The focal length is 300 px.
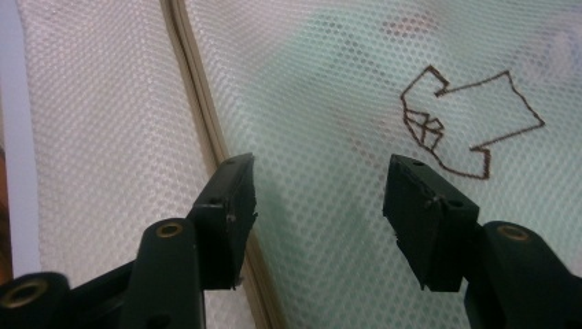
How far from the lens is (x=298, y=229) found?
0.133m

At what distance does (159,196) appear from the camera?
13.9cm

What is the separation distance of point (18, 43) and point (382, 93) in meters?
0.200

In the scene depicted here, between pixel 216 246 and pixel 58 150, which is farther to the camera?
pixel 58 150

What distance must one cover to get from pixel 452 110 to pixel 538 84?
4.9cm

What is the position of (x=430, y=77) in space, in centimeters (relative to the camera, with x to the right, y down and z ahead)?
(7.3, -4.6, 15.6)

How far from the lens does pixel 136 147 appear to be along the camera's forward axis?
0.146 meters

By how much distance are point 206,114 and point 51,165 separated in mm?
78

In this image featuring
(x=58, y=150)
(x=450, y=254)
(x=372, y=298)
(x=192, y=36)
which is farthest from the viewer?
(x=192, y=36)

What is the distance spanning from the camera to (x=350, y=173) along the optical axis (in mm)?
143

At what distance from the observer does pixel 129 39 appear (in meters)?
0.165

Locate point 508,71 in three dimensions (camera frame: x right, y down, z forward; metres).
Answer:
(0.115, -0.049, 0.156)

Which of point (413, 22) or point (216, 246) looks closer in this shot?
point (216, 246)

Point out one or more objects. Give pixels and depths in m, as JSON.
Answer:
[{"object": "bag", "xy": [330, 82], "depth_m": 0.159}, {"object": "smooth tan zip strip", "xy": [199, 117], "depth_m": 0.152}]

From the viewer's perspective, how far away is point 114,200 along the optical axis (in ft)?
0.453

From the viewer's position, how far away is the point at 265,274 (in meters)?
0.128

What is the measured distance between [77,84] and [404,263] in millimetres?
183

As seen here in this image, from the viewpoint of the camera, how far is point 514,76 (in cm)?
15.5
